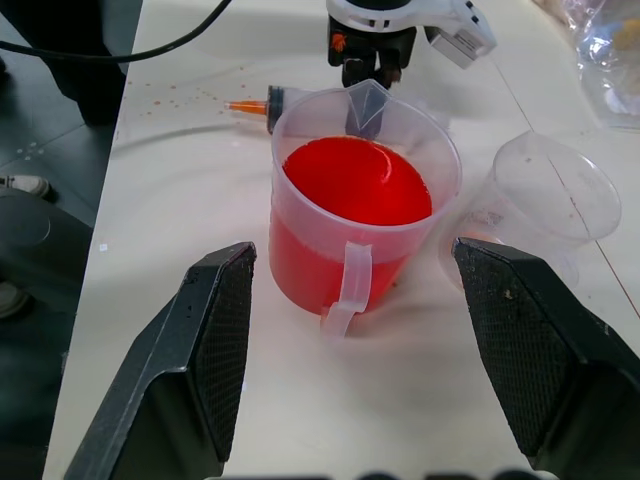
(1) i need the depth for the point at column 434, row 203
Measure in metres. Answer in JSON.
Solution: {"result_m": 0.21}
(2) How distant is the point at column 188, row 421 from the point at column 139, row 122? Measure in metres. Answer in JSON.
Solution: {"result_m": 0.30}
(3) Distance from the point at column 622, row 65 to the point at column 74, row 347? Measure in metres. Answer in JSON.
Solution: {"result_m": 0.60}
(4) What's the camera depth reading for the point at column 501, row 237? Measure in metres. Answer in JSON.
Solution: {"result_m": 0.24}
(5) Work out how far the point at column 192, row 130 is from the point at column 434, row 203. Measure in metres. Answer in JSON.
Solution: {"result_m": 0.21}
